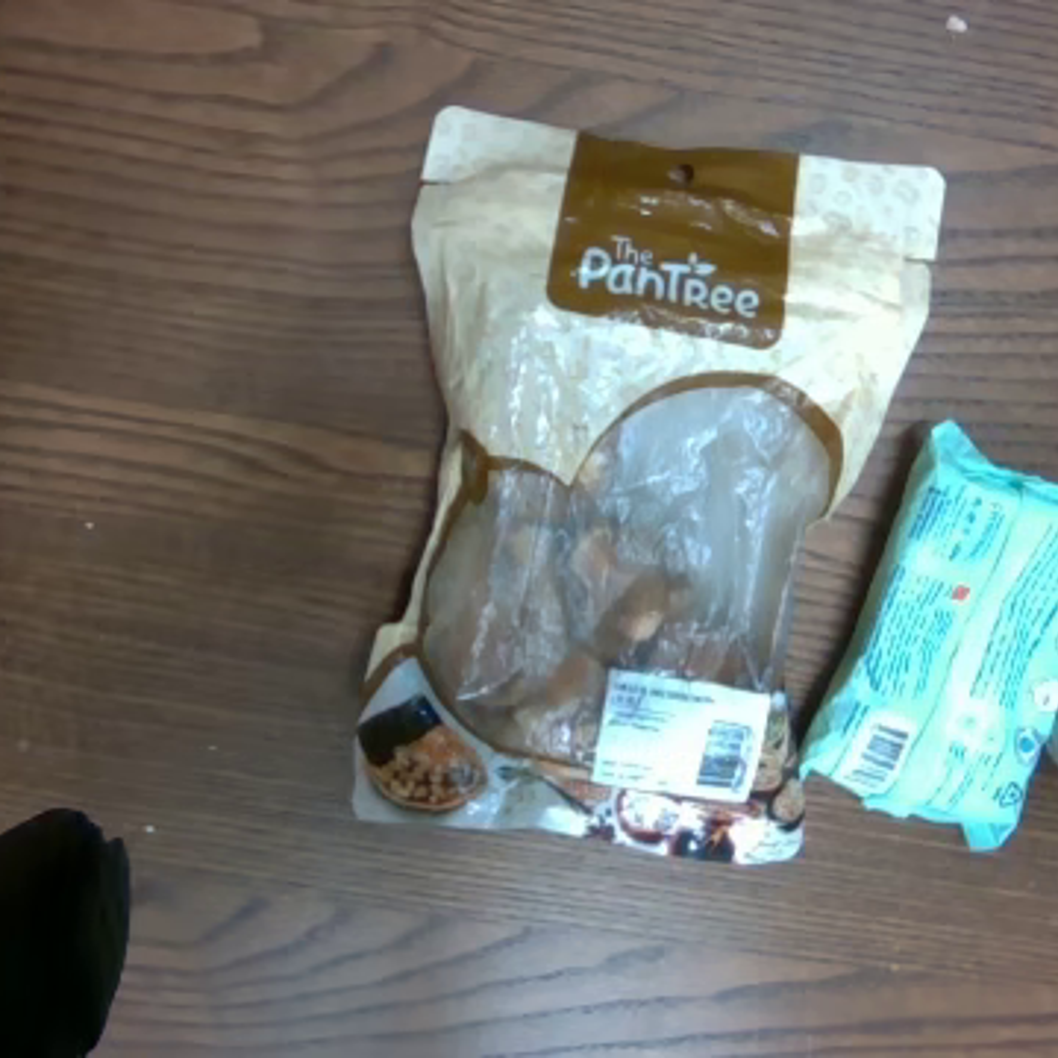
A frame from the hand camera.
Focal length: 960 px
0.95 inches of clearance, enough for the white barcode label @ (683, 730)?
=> nope
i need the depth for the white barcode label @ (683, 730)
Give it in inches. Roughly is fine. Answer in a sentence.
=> From where the picture was taken, the white barcode label @ (683, 730) is about 11 inches away.
